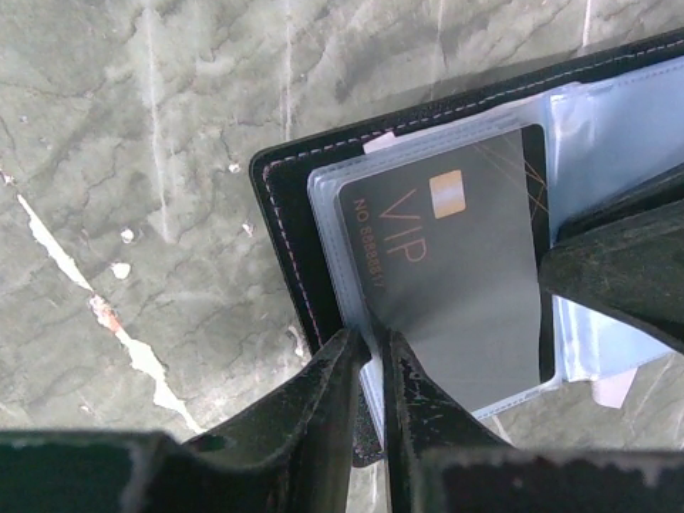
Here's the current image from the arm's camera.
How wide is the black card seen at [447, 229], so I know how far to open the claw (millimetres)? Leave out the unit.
49

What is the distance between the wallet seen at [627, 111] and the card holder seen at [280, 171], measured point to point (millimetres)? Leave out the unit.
91

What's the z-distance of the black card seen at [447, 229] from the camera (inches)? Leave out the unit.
5.5

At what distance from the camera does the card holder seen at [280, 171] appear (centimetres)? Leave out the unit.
12.6

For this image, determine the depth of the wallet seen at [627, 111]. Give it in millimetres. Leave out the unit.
145

